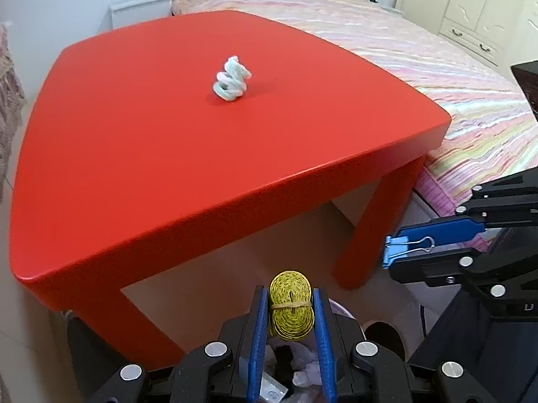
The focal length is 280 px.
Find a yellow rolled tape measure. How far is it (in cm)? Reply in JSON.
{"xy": [290, 307], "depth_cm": 11.6}
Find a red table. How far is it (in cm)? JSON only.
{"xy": [196, 157], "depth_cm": 19.8}
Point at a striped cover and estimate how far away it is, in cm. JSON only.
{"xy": [446, 71], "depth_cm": 75.7}
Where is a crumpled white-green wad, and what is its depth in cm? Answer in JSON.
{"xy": [232, 81], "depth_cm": 24.3}
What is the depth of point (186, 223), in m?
0.166
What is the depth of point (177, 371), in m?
0.068
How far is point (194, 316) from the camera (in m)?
0.579
